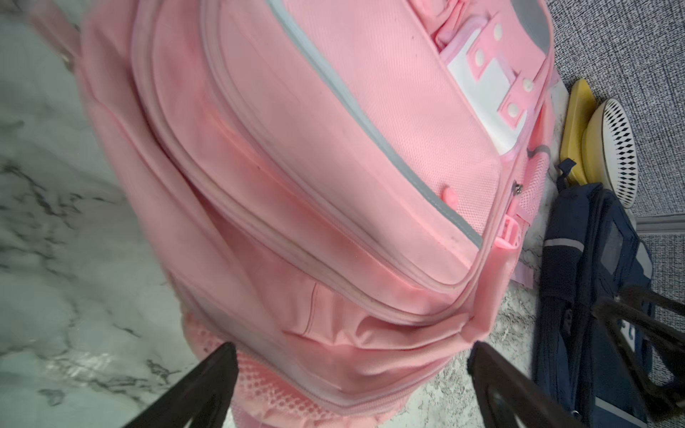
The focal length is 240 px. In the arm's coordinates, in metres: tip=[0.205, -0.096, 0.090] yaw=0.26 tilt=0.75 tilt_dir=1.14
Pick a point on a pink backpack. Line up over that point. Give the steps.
Pink backpack: at (324, 140)
Spot straight below the gripper: (305, 319)
Gap right in the image ≈ 0.002 m
Gap up in the image ≈ 0.089 m
Image right, in the arm's axes = (cos(yaw), sin(yaw)) = (cos(0.26), sin(0.26)) = (0.966, 0.257)
Image up, in the arm's axes = (-sin(yaw), cos(yaw)) = (-0.257, 0.966)
Move = gap right × image right + gap up × image up = 0.002 × (0.966, 0.257) + 0.089 × (-0.257, 0.966) = (-0.021, 0.086) m
New position = tip + move = (0.205, -0.096) + (-0.021, 0.086) = (0.184, -0.010) m
Length of the move = √((-0.021)² + 0.086²) = 0.089 m
Lined up already (within 0.02 m)? 0.089 ≥ 0.02, so no
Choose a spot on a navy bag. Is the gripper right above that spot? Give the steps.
Navy bag: at (595, 256)
Spot straight below the gripper: (305, 319)
Gap right in the image ≈ 0.428 m
Gap up in the image ≈ 0.017 m
Image right, in the arm's axes = (cos(yaw), sin(yaw)) = (cos(0.26), sin(0.26)) = (0.966, 0.257)
Image up, in the arm's axes = (-sin(yaw), cos(yaw)) = (-0.257, 0.966)
Move = gap right × image right + gap up × image up = 0.428 × (0.966, 0.257) + 0.017 × (-0.257, 0.966) = (0.409, 0.126) m
New position = tip + move = (0.205, -0.096) + (0.409, 0.126) = (0.614, 0.030) m
Length of the move = √(0.409² + 0.126²) = 0.428 m
Lined up (within 0.02 m)? 0.428 ≥ 0.02, so no
